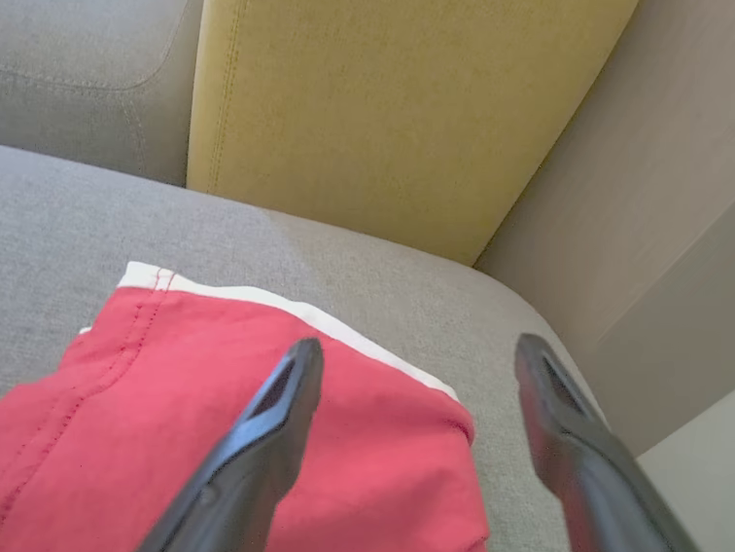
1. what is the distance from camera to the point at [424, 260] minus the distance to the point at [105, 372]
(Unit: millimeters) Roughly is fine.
approximately 215 mm
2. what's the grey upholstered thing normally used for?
It's for sitting on.
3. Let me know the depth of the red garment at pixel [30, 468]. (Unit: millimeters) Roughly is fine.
approximately 117 mm
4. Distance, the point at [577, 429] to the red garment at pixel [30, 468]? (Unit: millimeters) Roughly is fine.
approximately 125 mm
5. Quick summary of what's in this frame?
Two dark gripper fingers are over a red cloth item with white edging, which lies on a grey upholstered seat with a yellow cushion behind it.
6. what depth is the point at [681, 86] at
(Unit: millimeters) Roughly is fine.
approximately 329 mm
